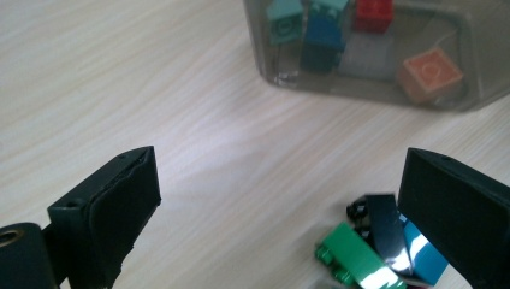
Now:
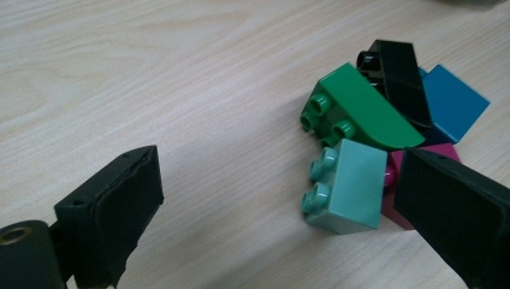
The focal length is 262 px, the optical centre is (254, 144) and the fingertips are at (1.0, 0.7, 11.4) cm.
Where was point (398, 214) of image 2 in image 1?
out of view
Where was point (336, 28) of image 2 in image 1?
[336, 155]
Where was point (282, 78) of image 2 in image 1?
[297, 212]
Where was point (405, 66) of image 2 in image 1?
[389, 219]
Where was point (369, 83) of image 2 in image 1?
[361, 238]
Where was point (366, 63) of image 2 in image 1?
[359, 212]
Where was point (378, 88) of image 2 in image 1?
[367, 241]
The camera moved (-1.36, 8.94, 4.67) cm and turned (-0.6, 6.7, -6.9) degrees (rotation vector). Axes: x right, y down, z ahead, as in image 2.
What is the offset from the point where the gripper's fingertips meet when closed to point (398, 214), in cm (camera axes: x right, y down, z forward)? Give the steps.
Match in image 1: out of view, so can't triangulate
Estimated depth ≈ 12.0 cm
Right of the camera = (x − centre x) × depth / focal length = (398 − 254) × 12.0 / 262 = 6.6 cm
Down from the camera = (y − centre y) × depth / focal length = (214 − 144) × 12.0 / 262 = 3.2 cm
Offset = (right, down, depth) − fingertips = (6.6, 3.2, 12.0) − (1.0, 0.7, 11.4) = (5.6, 2.5, 0.6) cm
Between the fingers? no
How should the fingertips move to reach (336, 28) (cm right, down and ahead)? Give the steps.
Match in image 1: (336, 155)
Lens distortion: small
Corrected for the turn = (336, 155) rotated by (0.6, -6.7, 6.9) degrees = (302, 160)
Disparity in y = 160 − 28 = 132 px
Pixels from centre = 160 − 144 = 16 px
Depth = (focal length × move down − pixels from centre × move ahead) / disparity = (262 × 8.94 − 16 × 4.67) / 132 = (2342.28 − 74.72) / 132 = 2267.56 / 132 = 17.2 cm
Right of the camera = (x − centre x) × depth / focal length = (336 − 254) × 17.2 / 262 = 5.4 cm
Down from the camera = (y − centre y) × depth / focal length = (28 − 144) × 17.2 / 262 = -7.6 cm
Offset = (right, down, depth) − fingertips = (5.4, -7.6, 17.2) − (1.0, 0.7, 11.4) = (4.4, -8.3, 5.8) cm
Between the fingers? no
